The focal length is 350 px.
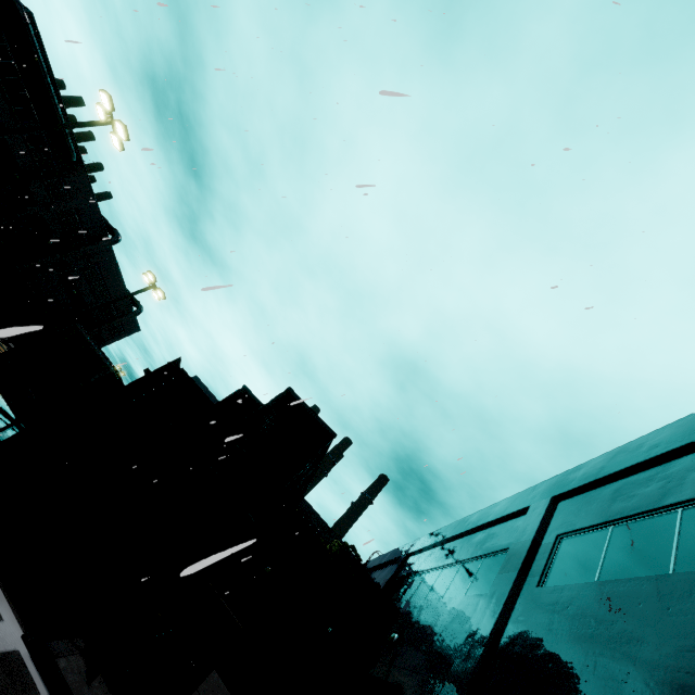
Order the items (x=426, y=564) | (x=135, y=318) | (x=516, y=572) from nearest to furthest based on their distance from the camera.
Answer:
(x=516, y=572), (x=426, y=564), (x=135, y=318)

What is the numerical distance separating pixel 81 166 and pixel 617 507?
171ft

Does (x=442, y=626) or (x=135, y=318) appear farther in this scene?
(x=135, y=318)

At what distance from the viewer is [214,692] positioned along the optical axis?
17.0 m

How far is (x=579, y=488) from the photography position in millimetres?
8969

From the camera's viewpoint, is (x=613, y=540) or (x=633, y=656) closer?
(x=633, y=656)

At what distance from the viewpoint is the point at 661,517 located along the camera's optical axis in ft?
21.1

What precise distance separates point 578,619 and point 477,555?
5.78 m

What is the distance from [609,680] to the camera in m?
4.83

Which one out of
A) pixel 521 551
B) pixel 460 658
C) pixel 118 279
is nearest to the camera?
pixel 460 658

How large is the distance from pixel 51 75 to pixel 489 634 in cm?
4963

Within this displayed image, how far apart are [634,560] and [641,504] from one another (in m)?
1.23

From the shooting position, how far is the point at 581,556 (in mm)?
7438

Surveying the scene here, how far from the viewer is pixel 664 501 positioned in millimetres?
6484

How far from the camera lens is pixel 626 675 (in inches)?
185

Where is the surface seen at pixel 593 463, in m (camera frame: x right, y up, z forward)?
(6.52, -3.07, 9.21)

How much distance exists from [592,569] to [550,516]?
2500 millimetres

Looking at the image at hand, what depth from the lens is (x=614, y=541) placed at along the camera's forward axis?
22.9 feet

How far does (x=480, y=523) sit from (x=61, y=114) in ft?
156

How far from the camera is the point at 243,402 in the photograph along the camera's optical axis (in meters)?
17.1

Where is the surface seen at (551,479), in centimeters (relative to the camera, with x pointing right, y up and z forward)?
(620, -402, 1059)

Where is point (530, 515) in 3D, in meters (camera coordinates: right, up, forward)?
(5.24, -4.80, 9.95)

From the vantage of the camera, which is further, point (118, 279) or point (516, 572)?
point (118, 279)
